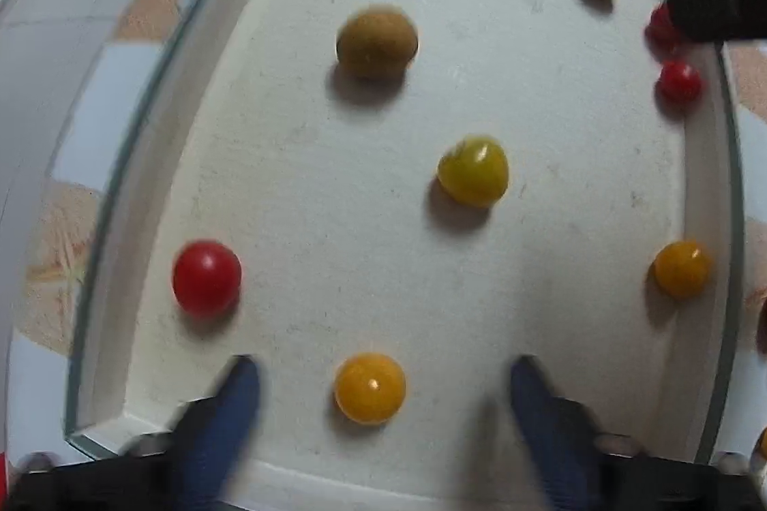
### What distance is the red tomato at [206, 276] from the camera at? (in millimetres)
about 115 millimetres

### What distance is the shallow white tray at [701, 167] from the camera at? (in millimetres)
about 140 millimetres

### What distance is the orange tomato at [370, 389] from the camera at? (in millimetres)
about 114 millimetres

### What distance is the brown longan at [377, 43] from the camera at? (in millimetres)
about 124 millimetres

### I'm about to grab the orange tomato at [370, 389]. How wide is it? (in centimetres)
about 2.1 centimetres

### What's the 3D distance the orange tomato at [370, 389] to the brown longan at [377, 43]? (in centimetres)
about 10.6 centimetres

